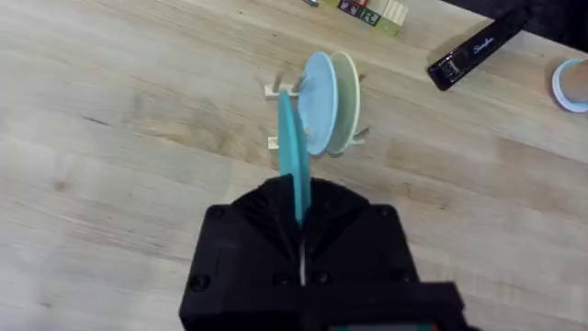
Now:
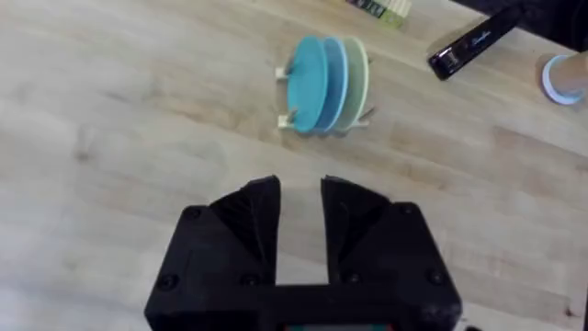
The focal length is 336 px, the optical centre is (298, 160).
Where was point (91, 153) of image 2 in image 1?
[68, 182]
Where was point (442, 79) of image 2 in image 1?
[442, 90]
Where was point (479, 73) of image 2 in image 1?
[483, 82]
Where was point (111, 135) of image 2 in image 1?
[89, 162]
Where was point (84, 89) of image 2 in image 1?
[60, 114]
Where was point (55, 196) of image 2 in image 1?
[31, 228]
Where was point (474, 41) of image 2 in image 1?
[475, 49]
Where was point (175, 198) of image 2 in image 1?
[159, 228]
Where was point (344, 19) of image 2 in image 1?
[336, 29]
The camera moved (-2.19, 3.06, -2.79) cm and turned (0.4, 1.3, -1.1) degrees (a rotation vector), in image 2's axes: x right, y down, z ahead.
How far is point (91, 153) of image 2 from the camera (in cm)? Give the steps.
Same point in image 1: (68, 182)
Lens distortion: small
Corrected for the turn = (68, 182) rotated by (-0.4, -1.3, 1.1) degrees = (56, 180)
Parallax in x = 56 − 91 = -35 px
Pixels from centre = 56 − 298 = -242 px
Depth = (focal length × move right − pixels from centre × move ahead) ÷ parallax = (336 × (-2.19) − (-242) × (-2.79)) ÷ (-35) = (-735.84 − 675.18) ÷ (-35) = -1411.02 ÷ (-35) = 40.3 cm
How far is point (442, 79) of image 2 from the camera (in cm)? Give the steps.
Same point in image 1: (442, 90)
Lens distortion: small
Corrected for the turn = (442, 90) rotated by (-0.4, -1.3, 1.1) degrees = (434, 96)
Parallax in y = 96 − 79 = 17 px
Pixels from centre = 96 − 160 = -64 px
Depth = (focal length × move down − pixels from centre × move ahead) ÷ parallax = (336 × 3.06 − (-64) × (-2.79)) ÷ 17 = (1028.16 − 178.56) ÷ 17 = 849.6 ÷ 17 = 50.0 cm
